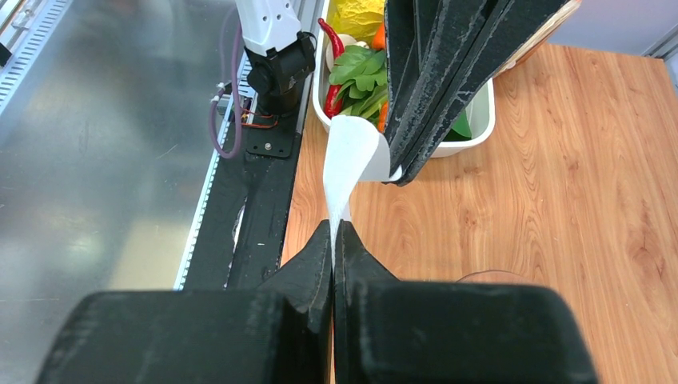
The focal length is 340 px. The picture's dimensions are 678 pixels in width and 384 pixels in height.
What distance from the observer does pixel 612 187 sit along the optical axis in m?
0.567

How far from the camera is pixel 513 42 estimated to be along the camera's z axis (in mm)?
97

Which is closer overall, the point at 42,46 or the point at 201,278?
the point at 201,278

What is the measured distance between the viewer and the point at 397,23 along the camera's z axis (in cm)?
13.6

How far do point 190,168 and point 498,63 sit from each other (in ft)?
1.628

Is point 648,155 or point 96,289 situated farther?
point 648,155

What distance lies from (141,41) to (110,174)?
26.8 cm

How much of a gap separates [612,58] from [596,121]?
18.2 centimetres

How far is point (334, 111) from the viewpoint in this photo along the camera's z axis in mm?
541

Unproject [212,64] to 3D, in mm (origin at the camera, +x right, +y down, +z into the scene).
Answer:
(-218, -222, 604)

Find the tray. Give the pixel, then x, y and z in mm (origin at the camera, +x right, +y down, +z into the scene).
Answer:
(480,120), at (221, -106, 523)

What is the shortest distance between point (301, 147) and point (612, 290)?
0.511m

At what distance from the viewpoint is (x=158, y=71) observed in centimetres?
58.8

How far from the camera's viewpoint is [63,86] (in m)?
0.561

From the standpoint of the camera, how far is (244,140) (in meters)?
0.541

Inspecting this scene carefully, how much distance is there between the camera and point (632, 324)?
47.7cm

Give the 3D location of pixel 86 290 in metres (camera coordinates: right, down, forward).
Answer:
(-0.321, 0.129, 0.438)

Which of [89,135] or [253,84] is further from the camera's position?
[89,135]
